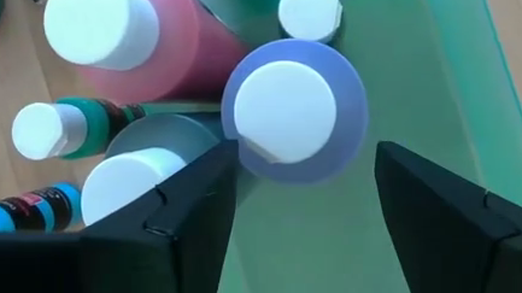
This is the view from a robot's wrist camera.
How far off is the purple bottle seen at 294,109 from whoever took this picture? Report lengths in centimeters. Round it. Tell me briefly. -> 10 cm, roughly.
